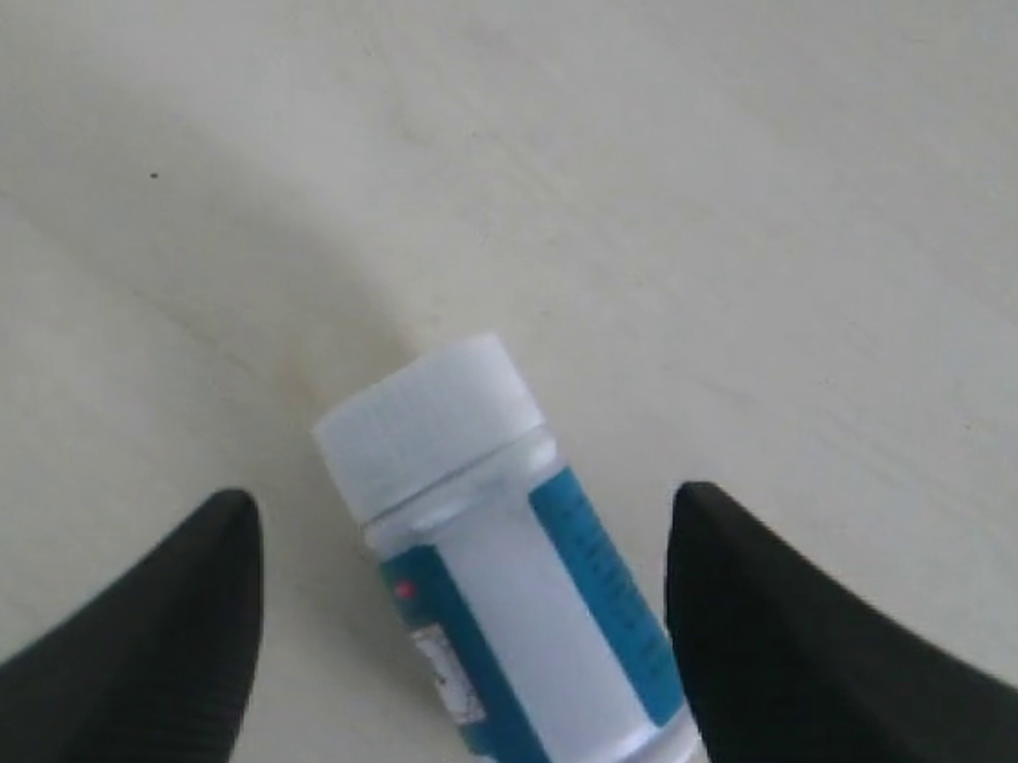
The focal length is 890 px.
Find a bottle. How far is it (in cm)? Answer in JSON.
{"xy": [504, 584], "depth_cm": 12.6}
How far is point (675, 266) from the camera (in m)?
0.19
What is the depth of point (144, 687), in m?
0.08
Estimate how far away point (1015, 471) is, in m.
0.19
